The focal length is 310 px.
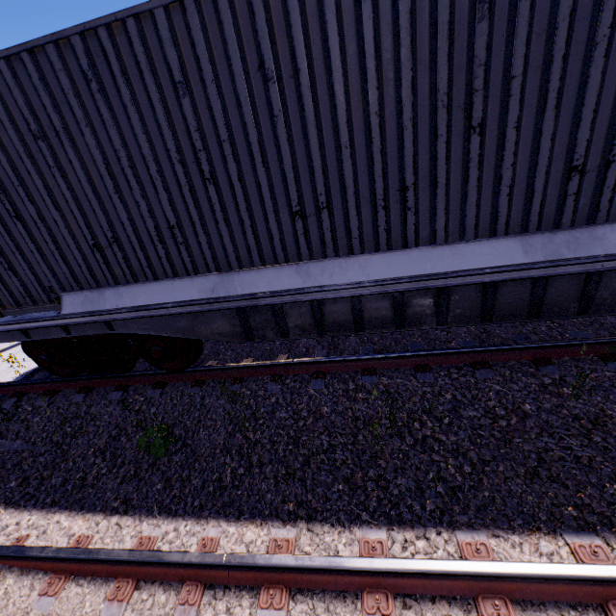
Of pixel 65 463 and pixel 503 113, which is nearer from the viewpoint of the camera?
pixel 503 113

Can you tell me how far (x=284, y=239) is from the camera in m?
3.37

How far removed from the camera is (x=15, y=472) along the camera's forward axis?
3.75m

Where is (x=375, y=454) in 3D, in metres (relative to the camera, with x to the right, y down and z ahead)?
(0.70, 1.52, 3.18)

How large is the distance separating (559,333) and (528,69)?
3.30 meters

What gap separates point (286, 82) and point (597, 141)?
2705 mm

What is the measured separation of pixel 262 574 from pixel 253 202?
3228mm

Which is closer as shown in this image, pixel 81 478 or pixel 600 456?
pixel 600 456

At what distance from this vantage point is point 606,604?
73.1 inches

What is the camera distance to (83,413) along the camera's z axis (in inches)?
182

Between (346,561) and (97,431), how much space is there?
3820 mm

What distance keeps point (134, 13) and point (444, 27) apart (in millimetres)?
2539

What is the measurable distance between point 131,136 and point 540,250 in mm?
4147

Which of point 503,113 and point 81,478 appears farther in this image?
point 81,478

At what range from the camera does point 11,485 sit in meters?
3.54

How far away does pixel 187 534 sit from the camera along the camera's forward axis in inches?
106

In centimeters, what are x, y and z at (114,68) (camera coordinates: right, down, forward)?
(-176, -217, 280)

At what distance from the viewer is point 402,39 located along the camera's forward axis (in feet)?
8.02

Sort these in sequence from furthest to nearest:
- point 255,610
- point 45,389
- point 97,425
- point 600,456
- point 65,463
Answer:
1. point 45,389
2. point 97,425
3. point 65,463
4. point 600,456
5. point 255,610

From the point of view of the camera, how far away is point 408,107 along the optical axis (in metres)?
2.65

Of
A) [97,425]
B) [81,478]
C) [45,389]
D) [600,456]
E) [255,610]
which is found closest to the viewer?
[255,610]

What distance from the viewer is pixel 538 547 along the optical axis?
7.20 feet

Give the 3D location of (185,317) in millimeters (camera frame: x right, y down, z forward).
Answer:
(-1560, 116, 3916)
